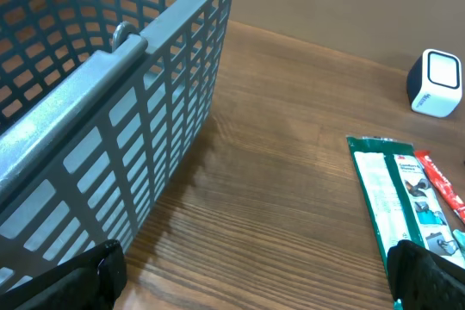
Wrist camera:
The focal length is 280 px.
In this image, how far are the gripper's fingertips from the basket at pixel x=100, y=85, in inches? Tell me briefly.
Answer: approx 4.2 in
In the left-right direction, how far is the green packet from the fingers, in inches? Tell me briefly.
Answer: Roughly 8.9 in right for the green packet.
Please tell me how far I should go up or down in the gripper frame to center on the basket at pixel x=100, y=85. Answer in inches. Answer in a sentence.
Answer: It's 1.7 in up.
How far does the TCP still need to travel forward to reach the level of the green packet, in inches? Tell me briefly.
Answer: 10.8 in along the approach axis.
